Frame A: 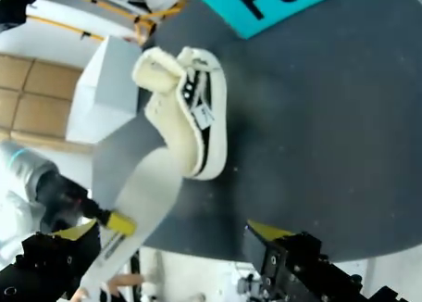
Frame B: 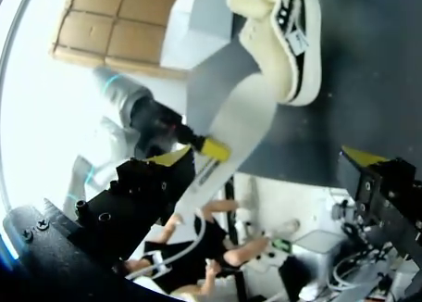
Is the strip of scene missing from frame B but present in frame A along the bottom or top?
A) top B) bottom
A
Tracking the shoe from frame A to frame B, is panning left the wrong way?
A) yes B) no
A
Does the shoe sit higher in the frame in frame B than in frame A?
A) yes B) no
A
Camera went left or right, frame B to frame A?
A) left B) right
B
